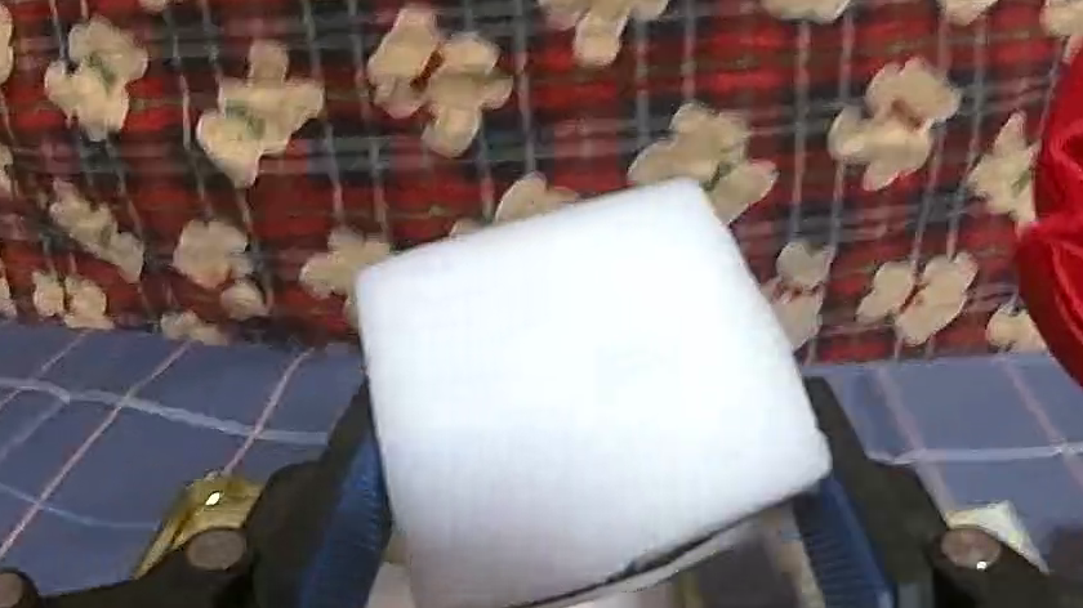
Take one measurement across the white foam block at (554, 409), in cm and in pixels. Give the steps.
Actual size ≈ 5.6 cm
Edge pixels: (382, 460), (790, 342)
Apparent size = √((790 − 382)² + (460 − 342)²) = 425 px
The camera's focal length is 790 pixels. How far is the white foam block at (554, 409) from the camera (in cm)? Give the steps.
Depth = focal length × actual size / apparent size = 790 × 5.6 / 425 = 10.4 cm
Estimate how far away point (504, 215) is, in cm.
41.6
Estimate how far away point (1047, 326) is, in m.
0.12
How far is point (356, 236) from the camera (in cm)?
42.1
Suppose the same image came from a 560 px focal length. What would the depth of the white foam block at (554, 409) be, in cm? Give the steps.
Depth = focal length × actual size / apparent size = 560 × 5.6 / 425 = 7.4 cm
